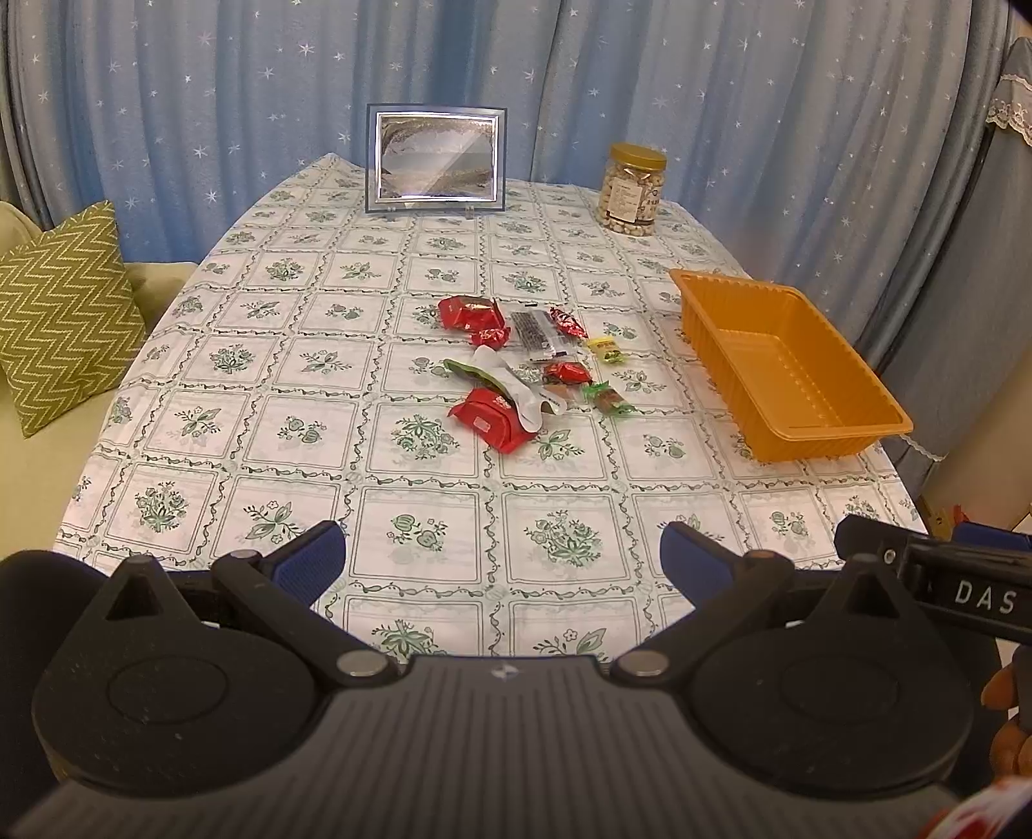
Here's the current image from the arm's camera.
(1) Suppose a robot drags the orange plastic tray at pixel (800, 394) a little to the left. Relative to the image, is that away from the centre or toward the centre?
Solution: Toward the centre.
(2) To describe the gold-lidded jar at pixel (636, 170) compared to the red packet at pixel (492, 417) in real life, which word is inaccurate, bigger or smaller?
Solution: Smaller.
(3) Which one would be too big for the other's tight-fitting case, the red packet at pixel (492, 417) or the gold-lidded jar at pixel (636, 170)?
Solution: The gold-lidded jar.
